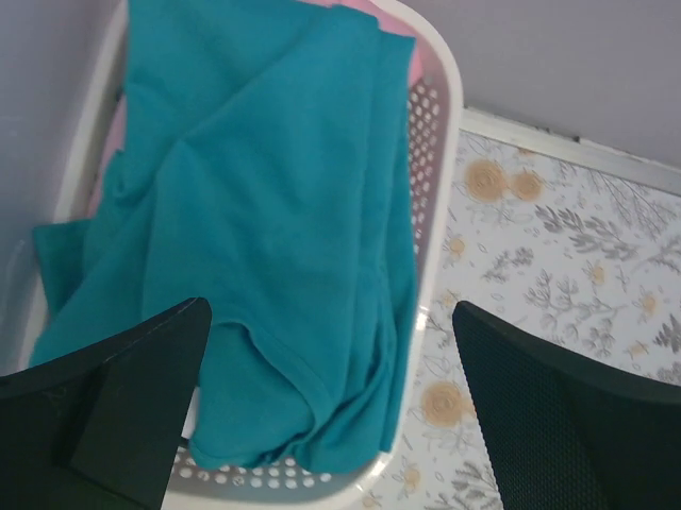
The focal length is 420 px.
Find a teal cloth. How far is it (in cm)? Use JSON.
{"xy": [256, 186], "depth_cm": 22.5}
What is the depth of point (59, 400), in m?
0.07
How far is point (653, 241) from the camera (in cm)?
39.1
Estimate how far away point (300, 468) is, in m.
0.28
